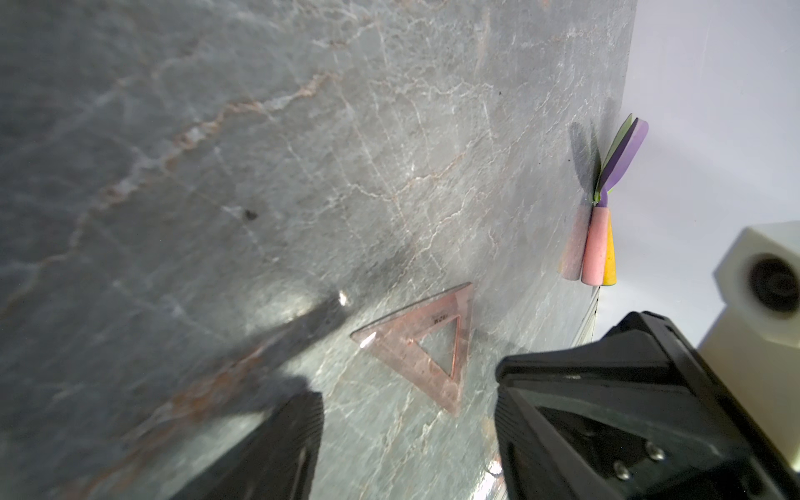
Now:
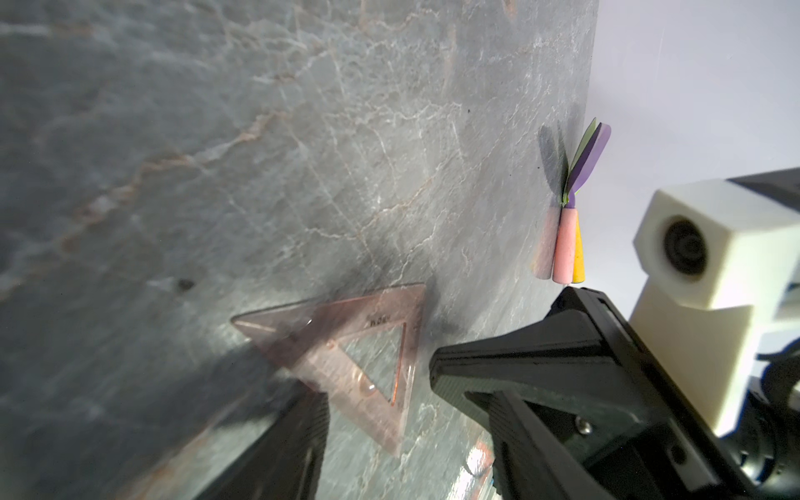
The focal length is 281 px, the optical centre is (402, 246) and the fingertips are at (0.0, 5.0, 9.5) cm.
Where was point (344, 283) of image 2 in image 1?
[379, 241]
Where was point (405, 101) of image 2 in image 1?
[440, 77]
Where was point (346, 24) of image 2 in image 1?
[391, 0]
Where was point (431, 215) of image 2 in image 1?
[460, 190]
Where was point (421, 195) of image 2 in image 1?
[451, 169]
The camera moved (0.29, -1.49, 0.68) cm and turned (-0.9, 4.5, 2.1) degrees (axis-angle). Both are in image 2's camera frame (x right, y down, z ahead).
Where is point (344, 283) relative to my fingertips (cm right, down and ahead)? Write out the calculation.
In image 1: (379, 241)
Lens distortion: small
Corrected for the turn = (379, 241) rotated by (0.9, -4.5, -2.1) degrees = (356, 238)
Parallax in y = 238 - 283 = -45 px
Pixels from centre = 238 - 246 = -8 px
Depth = (focal length · move down - pixels from centre · move ahead) / parallax = (281 · (-1.49) - (-8) · 0.68) / (-45) = (-418.69 - (-5.44)) / (-45) = -413.25 / (-45) = 9.2 cm
Right of the camera = (x - centre x) · depth / focal length = (344 - 402) · 9.2 / 281 = -1.9 cm
Down from the camera = (y - centre y) · depth / focal length = (283 - 246) · 9.2 / 281 = 1.2 cm
Offset = (right, down, depth) - fingertips = (-1.9, 1.2, 9.2) - (0.0, 5.0, 9.5) = (-1.9, -3.8, -0.3) cm
Between the fingers? no
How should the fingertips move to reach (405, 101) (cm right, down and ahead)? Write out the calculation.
In image 1: (440, 77)
Lens distortion: small
Corrected for the turn = (440, 77) rotated by (0.9, -4.5, -2.1) degrees = (412, 71)
Parallax in y = 71 - 101 = -30 px
Pixels from centre = 71 - 246 = -175 px
Depth = (focal length · move down - pixels from centre · move ahead) / parallax = (281 · (-1.49) - (-175) · 0.68) / (-30) = (-418.69 - (-119)) / (-30) = -299.69 / (-30) = 10.0 cm
Right of the camera ≈ 0.1 cm
Down from the camera ≈ -4.8 cm
Offset = (right, down, depth) - fingertips = (0.1, -4.8, 10.0) - (0.0, 5.0, 9.5) = (0.1, -9.8, 0.5) cm
Between the fingers? no
